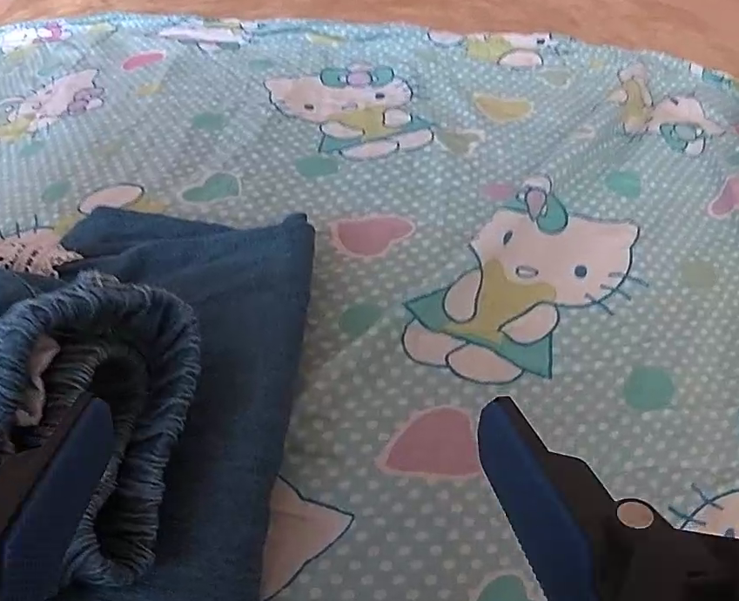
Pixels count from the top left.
Of the point at x=713, y=79 and the pants @ x=171, y=474, which lies nearer to the camera?
pants @ x=171, y=474
Of the point at x=573, y=283 and the point at x=525, y=489, which lies nearer to the camera?
point at x=525, y=489
Of the point at x=734, y=385 and the point at x=722, y=40, which lies nearer to the camera?
point at x=734, y=385
Check: the point at x=292, y=236 nearer than 0.1 m to camera? Yes or no?
no
distance from camera to the point at x=446, y=309 (meters)? Digits only.
0.216
Say how far the pants @ x=171, y=474 is from the point at x=525, y=489. Give it in meters. Digits only.
0.109
Calculate the distance from the point at x=446, y=309 to the point at x=573, y=283. Give it in meters. Digits only.
0.060
